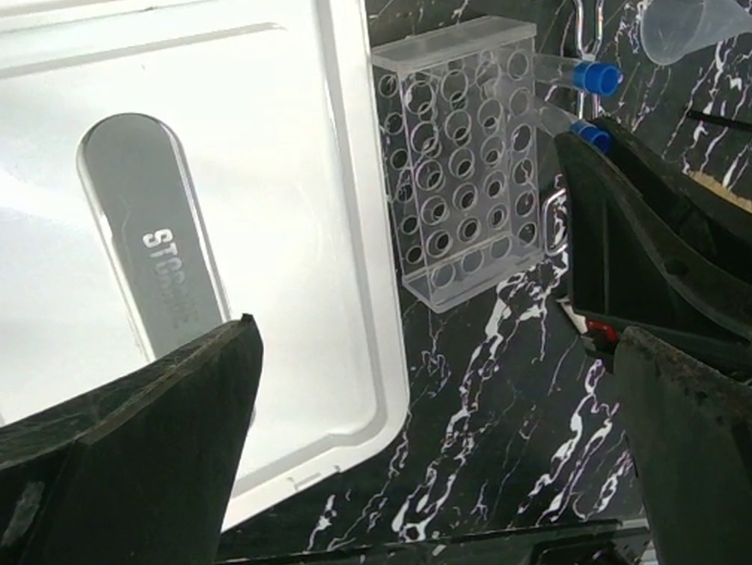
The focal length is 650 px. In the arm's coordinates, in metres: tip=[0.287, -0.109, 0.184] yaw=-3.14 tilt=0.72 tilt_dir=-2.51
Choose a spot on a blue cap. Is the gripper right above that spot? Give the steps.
Blue cap: pixel (596, 78)
Spot straight below the gripper: (218, 150)
Error right in the image ≈ 0.134 m
Error up in the image ≈ 0.026 m
Image right, in the arm's axes = (cos(yaw), sin(yaw)) = (cos(-3.14), sin(-3.14)) = (-1.000, -0.002)
Image up, in the arm's axes = (-sin(yaw), cos(yaw)) = (0.002, -1.000)
Move = error right * image right + error up * image up = 0.134 * (-1.000, -0.002) + 0.026 * (0.002, -1.000) = (-0.134, -0.026) m
Goal = tip + move = (0.287, -0.109) + (-0.134, -0.026) = (0.153, -0.135) m
Length of the move = sqrt((-0.134)^2 + (-0.026)^2) = 0.136 m
Lined up (within 0.02 m)? 0.136 >= 0.02, so no
